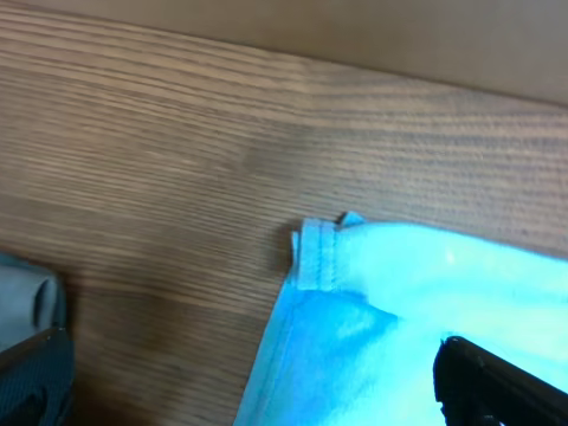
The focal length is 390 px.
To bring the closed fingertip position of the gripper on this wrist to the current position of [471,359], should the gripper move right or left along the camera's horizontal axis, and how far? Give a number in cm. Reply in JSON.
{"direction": "right", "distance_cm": 4.7}

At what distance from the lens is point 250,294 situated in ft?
0.75

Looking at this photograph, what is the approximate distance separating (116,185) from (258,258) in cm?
10.2

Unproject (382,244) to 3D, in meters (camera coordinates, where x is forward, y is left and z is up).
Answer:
(0.226, -0.056, -0.018)

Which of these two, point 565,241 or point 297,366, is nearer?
point 297,366

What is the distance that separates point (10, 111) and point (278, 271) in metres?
0.21

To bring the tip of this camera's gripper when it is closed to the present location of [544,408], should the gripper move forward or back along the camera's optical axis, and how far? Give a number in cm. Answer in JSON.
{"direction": "back", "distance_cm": 3.1}

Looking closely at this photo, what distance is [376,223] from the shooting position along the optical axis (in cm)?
23.1

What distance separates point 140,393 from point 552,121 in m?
0.30

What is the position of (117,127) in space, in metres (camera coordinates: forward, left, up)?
(0.245, 0.109, 0.056)

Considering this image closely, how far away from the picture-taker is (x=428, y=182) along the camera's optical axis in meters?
0.24

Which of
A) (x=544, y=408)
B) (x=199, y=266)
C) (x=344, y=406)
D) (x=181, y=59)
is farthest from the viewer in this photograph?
(x=181, y=59)

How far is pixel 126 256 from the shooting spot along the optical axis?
0.23 metres

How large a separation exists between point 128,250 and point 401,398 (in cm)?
18.0

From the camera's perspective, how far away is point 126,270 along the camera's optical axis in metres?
0.23

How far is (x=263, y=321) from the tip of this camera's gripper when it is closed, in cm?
13.4

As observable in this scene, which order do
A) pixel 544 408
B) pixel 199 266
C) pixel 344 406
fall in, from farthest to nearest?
pixel 199 266
pixel 344 406
pixel 544 408

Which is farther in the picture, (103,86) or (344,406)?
(103,86)

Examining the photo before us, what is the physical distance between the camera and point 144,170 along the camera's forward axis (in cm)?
24.0

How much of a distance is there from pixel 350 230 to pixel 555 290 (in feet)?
0.39

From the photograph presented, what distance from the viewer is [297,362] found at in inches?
8.38

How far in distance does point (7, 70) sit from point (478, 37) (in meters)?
0.29

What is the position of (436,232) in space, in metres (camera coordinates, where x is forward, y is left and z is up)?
(0.230, -0.088, -0.011)

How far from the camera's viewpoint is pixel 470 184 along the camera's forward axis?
0.783 ft

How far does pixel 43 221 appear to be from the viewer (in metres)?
0.23

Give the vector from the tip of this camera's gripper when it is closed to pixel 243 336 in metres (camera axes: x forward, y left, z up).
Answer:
(0.129, 0.016, -0.039)

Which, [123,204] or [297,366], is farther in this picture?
[123,204]
